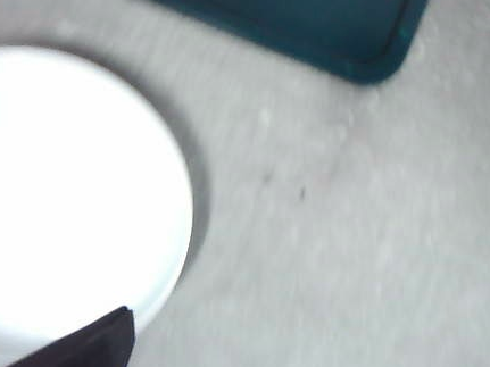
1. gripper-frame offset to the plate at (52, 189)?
0.160 m to the left, then 0.034 m down, then 0.184 m forward
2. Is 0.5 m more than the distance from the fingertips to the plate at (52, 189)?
yes
